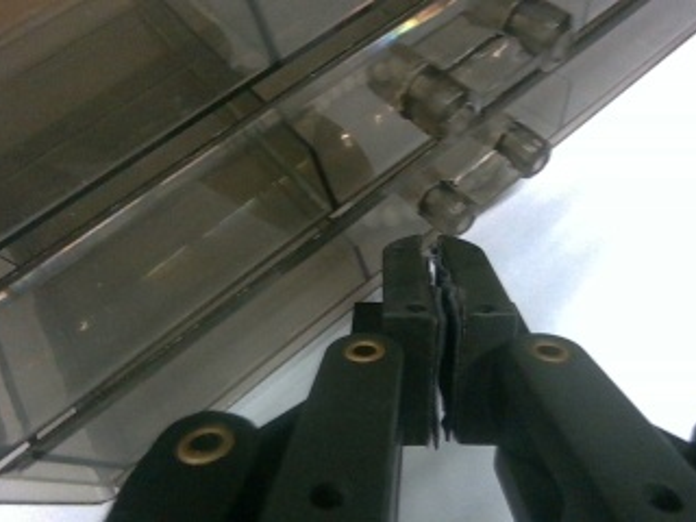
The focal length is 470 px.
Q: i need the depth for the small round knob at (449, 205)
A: Approx. 4.2 inches.
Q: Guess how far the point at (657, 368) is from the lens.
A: Approx. 3.9 inches.
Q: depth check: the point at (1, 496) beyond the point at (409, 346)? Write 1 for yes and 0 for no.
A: 1
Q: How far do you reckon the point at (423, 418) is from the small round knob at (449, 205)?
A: Approx. 2.1 inches.
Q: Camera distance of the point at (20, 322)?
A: Approx. 2.8 inches.
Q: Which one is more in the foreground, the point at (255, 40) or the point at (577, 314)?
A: The point at (255, 40).
